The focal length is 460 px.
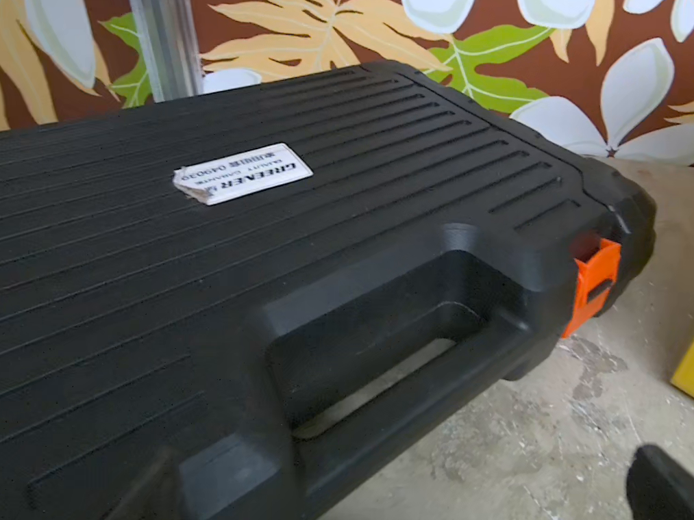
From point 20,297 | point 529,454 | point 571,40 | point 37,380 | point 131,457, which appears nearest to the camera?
point 131,457

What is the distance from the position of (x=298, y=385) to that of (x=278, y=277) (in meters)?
0.043

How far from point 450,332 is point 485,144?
116mm

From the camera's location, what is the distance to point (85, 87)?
1.378 feet

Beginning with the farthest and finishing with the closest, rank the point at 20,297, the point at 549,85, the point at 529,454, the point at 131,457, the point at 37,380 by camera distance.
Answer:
the point at 549,85 → the point at 529,454 → the point at 20,297 → the point at 37,380 → the point at 131,457

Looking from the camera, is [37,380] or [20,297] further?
[20,297]

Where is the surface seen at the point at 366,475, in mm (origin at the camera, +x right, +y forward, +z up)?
(9, 176, -73)

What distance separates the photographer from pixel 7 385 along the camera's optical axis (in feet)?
0.538

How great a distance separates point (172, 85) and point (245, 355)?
417 mm

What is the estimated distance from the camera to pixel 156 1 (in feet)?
1.479

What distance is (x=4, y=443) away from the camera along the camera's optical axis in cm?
15.0

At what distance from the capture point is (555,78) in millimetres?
429

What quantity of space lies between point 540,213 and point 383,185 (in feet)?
0.276

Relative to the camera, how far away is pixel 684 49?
383mm

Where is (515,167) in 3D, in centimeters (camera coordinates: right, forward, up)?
(10.1, 26.0, 5.2)

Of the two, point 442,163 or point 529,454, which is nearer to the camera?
point 529,454

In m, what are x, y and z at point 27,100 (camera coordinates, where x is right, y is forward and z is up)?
(-0.233, 0.369, 0.113)

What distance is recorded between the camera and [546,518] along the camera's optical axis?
198 mm

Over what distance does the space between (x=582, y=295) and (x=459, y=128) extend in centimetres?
13.6

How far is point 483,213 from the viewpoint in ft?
0.739

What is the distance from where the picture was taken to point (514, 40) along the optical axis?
41.8cm

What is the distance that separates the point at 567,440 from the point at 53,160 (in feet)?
0.984

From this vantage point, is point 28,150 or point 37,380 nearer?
point 37,380
